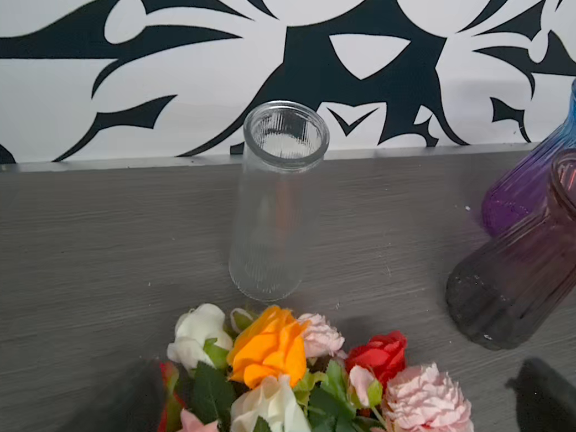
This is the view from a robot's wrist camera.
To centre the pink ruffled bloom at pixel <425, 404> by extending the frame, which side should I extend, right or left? Right.
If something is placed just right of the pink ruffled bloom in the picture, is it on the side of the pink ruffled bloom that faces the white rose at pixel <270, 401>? No.
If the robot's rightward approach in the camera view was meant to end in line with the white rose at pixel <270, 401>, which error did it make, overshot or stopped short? Overshot.
